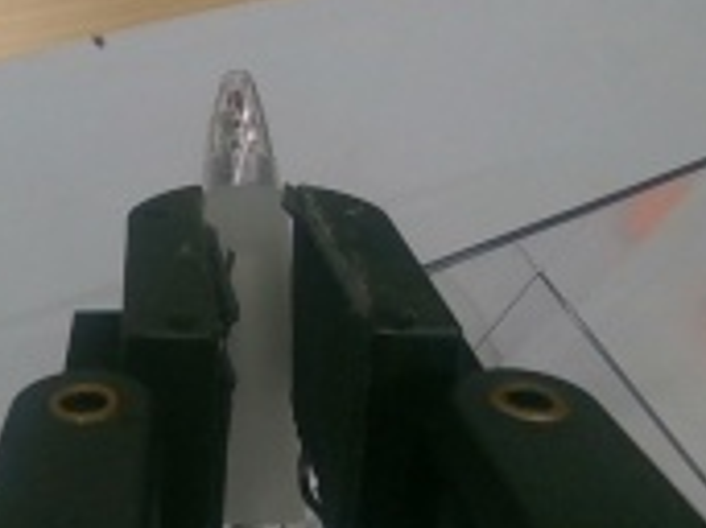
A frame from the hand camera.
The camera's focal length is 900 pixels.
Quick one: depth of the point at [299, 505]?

I'd estimate 96 mm.

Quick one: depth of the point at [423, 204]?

I'd estimate 311 mm.

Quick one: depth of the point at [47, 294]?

I'd estimate 250 mm.

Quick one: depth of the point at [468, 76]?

I'd estimate 354 mm.

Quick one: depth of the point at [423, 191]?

I'd estimate 314 mm.

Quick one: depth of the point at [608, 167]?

I'd estimate 346 mm.

